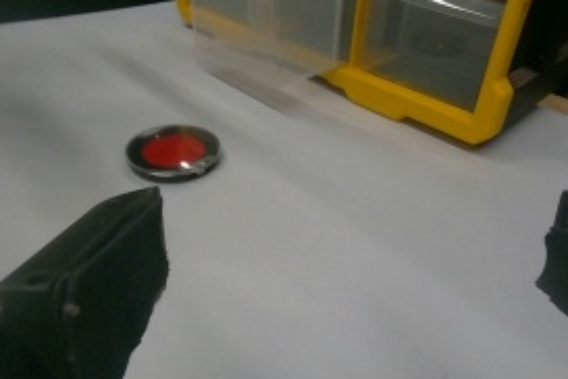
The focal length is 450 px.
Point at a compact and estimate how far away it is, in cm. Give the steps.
Pixel: (173, 153)
Opposite edges: (127, 154), (219, 154)
Size in pixels = 219 - 127 = 92 px
Physical size ≈ 5.9 cm
Distance from the camera = focal length × physical size / size in pixels = 450 × 5.9 / 92 = 28.9 cm
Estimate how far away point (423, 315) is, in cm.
21.1
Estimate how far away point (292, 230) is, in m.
0.25
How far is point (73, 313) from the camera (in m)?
0.07
